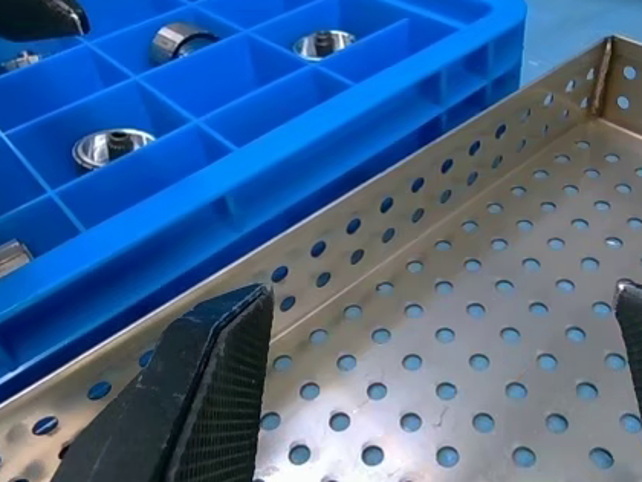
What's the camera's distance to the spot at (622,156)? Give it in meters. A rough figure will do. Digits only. 0.24
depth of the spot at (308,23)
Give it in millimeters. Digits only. 300
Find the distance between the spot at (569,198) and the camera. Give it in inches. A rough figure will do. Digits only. 9
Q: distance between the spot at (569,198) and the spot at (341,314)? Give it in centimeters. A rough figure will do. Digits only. 10
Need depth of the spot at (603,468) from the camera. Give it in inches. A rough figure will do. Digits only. 6
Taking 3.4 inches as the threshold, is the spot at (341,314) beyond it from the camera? yes
